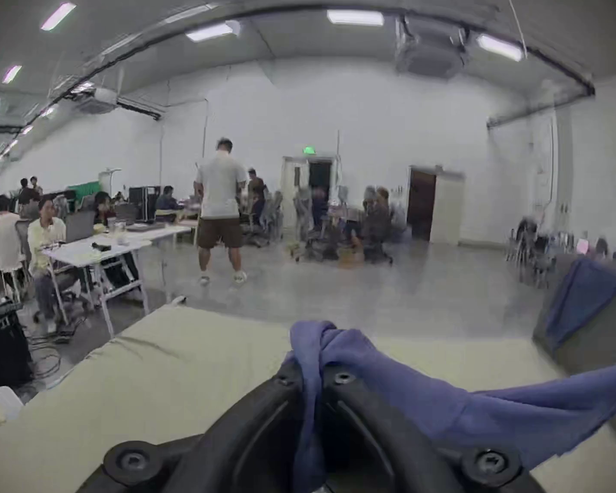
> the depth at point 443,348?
It's roughly 91.2 cm from the lens.
